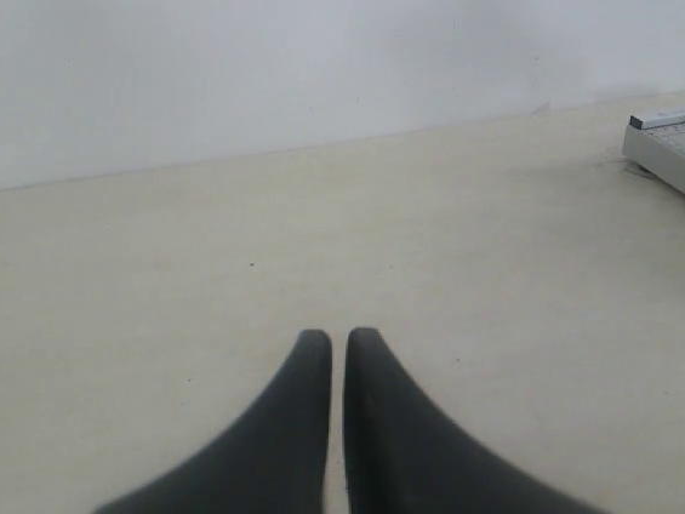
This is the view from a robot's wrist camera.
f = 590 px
Input: Check the photo: how much farther is pixel (186,147) than pixel (377,246), in centimeters?
Output: 16.9 centimeters.
Input: What's the distance to pixel (55,153) from the camera position, in centimeters?
Output: 64.8 centimeters.
Input: Tell me the distance from the viewpoint to pixel (393,75). Give it in centimeters.
Output: 66.2 centimeters.
Input: Tell me how far it is between pixel (64,40) and pixel (377,246). Give it in centimeters.
Output: 37.4 centimeters.
Input: how far away is pixel (64,40) from the camera in this shot
Give it in centimeters.
Output: 58.5 centimeters.
Input: So how far away from us is pixel (17,309) in this picture, in centimeters?
Output: 46.8 centimeters.
